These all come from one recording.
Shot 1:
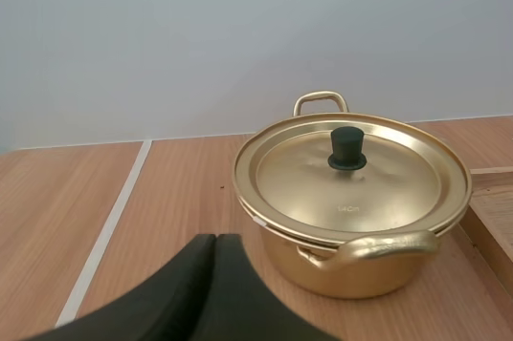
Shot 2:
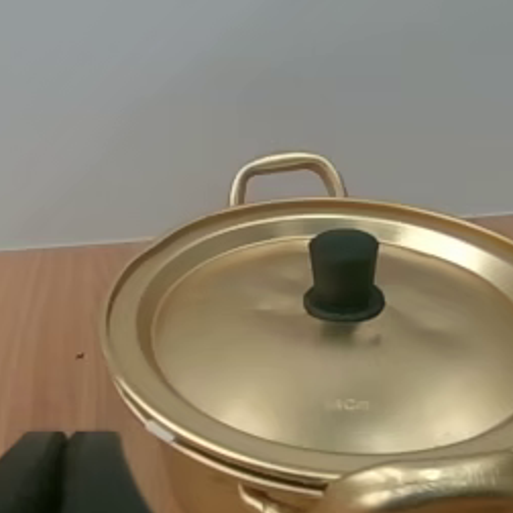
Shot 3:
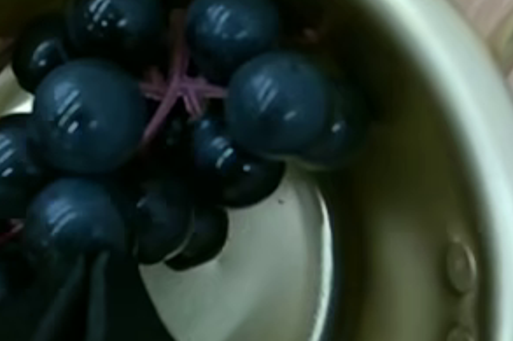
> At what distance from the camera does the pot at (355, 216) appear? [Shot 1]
It's roughly 232 millimetres from the lens.
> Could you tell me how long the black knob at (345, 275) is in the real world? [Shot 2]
32 millimetres, roughly.
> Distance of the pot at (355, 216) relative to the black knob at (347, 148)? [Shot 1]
It's about 52 millimetres.
